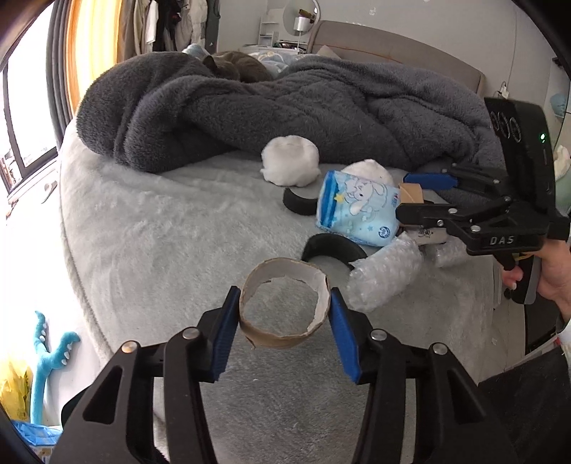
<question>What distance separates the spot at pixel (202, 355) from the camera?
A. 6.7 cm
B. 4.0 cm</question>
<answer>A.</answer>
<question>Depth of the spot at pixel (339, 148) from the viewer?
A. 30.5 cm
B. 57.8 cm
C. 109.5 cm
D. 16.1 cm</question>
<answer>A.</answer>
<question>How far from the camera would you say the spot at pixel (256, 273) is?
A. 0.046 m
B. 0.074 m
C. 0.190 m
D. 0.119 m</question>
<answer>D.</answer>
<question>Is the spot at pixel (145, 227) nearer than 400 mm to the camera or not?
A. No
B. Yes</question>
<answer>B.</answer>
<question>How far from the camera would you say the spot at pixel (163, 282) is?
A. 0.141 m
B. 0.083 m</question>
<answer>A.</answer>
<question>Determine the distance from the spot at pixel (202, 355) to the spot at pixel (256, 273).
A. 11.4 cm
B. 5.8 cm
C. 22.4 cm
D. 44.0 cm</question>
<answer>B.</answer>
